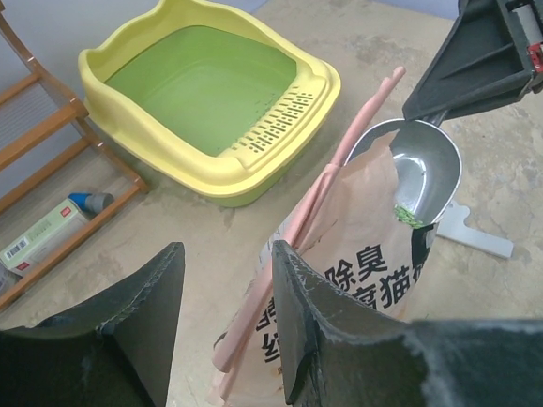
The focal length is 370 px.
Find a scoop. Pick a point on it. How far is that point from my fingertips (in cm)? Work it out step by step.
Where the fingertips would meet: pixel (227, 248), depth ≈ 14.8 cm
Scoop: pixel (427, 158), depth ≈ 28.9 cm
Ahead = object depth - fingertip depth = 28.9 - 14.8 = 14.1 cm
Right of the fingertips ≈ 15.1 cm
Down from the fingertips ≈ -4.8 cm
Distance = √(ahead² + right² + down²) = √(14.1² + 15.1² + (-4.8)²) = 21.2 cm
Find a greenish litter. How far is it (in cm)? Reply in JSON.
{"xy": [414, 225], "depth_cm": 26.0}
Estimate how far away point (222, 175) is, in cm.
43.4
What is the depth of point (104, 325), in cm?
6.8
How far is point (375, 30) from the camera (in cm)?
69.8
